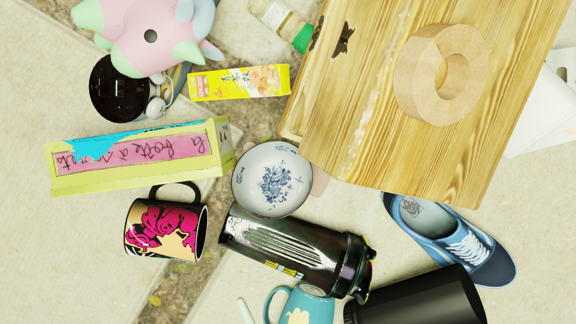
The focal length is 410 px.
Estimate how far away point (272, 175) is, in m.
0.55
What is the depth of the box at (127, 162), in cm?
55.7
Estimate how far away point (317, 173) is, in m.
0.61
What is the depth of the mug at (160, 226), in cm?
59.9
